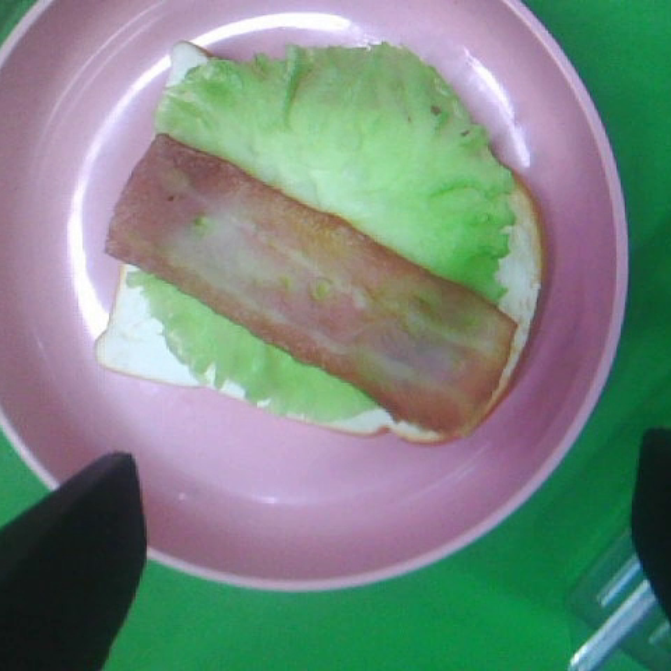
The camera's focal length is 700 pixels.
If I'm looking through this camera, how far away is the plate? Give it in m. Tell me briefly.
Estimated at 0.25 meters.
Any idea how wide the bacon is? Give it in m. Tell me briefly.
0.04 meters wide.
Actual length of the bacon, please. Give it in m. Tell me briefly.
I'd put the bacon at 0.13 meters.
